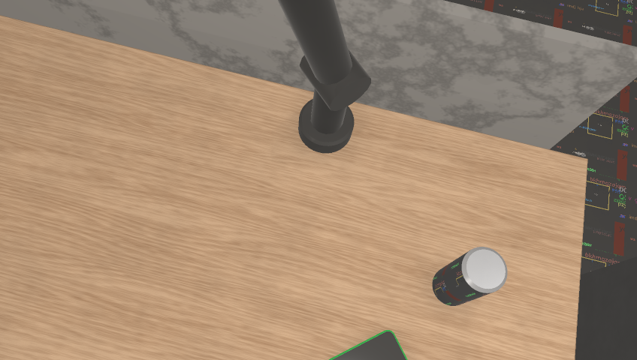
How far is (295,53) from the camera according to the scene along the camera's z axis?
2.946ft

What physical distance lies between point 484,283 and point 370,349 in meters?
0.180

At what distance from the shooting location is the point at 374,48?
0.833 meters

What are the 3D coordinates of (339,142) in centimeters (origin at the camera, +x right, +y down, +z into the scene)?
(2.9, -5.4, 75.7)

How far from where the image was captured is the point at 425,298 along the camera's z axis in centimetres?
72.3

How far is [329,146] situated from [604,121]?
133.6 centimetres

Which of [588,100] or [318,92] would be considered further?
[588,100]

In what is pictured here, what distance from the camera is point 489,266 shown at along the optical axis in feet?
1.990

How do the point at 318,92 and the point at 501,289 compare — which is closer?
the point at 318,92

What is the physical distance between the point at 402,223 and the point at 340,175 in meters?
0.112

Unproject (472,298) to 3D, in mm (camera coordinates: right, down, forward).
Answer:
(184, 142, 642)

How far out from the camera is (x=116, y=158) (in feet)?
2.496

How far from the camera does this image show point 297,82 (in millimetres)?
986

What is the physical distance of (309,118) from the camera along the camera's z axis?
76.4 centimetres

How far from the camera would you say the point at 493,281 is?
23.66 inches

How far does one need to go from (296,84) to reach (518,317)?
55.0cm
